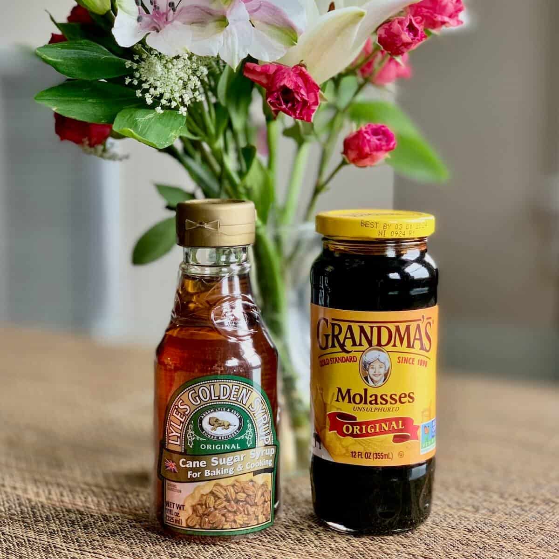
**Now find how far the green label near (218, 458) is from the yellow label near (373, 386). A rough figure will do.**
8 cm.

**Taking depth into account, what's the distance between the glass jar of molasses near (373, 371) and the green stem near (277, 319)? A rough figure will do.**
13 cm.

**Checking: how far is the green label near (218, 458) from my camera right now? A rough figure will do.**
57 cm.

**What is the depth value of the yellow metal lid? A rough figure will do.**
56 cm.

**How far from the camera would you say the glass jar of molasses near (373, 371) is? A rough figure will do.**
57 cm.

**The green stem near (277, 319) is how far from the camera? A rough figure will do.**
69 cm.

**What distance separates the yellow label near (373, 386) from the camera? A rough figure will do.**
57 cm.

**Need depth of the glass bottle of golden syrup near (216, 385) from the camera. A rough figure will do.**
56 cm.

